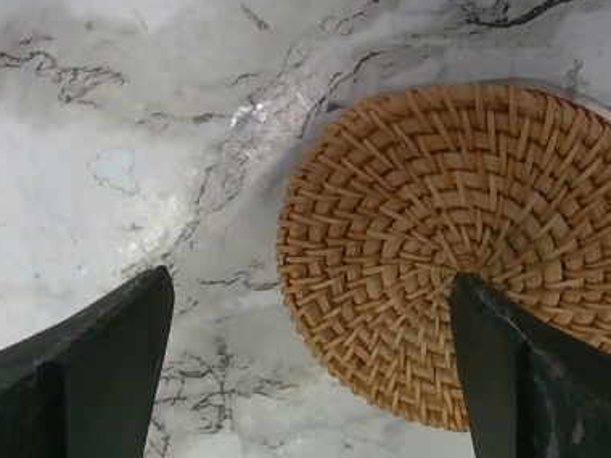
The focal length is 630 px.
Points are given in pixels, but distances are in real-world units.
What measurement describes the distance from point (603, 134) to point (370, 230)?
59 millimetres

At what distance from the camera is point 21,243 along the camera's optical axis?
0.20 metres

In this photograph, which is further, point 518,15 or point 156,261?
point 156,261

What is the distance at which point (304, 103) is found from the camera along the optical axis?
0.532 feet

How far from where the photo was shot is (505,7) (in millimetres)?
141

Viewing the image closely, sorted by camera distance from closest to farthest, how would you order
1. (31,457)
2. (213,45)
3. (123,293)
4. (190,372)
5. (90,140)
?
(31,457) → (123,293) → (213,45) → (90,140) → (190,372)

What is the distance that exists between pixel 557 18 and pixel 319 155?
64 mm

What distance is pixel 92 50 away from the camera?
172mm

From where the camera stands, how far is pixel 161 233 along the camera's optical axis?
0.19 m

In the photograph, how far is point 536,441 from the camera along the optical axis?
8.7 centimetres

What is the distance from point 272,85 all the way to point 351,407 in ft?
0.33

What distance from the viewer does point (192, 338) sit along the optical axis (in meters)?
0.20

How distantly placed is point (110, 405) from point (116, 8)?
10.5 cm

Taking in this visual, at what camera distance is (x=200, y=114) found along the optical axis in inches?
6.73

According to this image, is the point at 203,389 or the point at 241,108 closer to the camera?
the point at 241,108

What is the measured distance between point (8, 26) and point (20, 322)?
3.85 inches

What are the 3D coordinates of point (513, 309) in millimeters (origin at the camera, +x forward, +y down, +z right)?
(115, 15, 38)

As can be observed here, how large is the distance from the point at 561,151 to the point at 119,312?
101 mm

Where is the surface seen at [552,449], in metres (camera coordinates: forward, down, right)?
(0.081, 0.028, 0.032)

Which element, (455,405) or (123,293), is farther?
(455,405)

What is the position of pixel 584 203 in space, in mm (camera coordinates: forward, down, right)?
(144, -6, 65)

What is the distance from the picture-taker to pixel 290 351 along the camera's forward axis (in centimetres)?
19.2

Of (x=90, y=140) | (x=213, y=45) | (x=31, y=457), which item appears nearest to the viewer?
(x=31, y=457)
